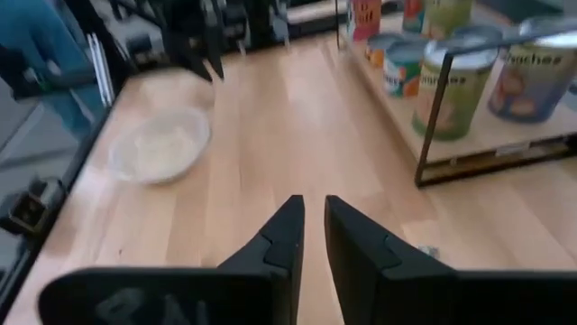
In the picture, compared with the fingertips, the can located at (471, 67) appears higher.
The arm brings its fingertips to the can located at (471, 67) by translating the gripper 16.4 centimetres right, 4.4 centimetres up and 19.6 centimetres forward.
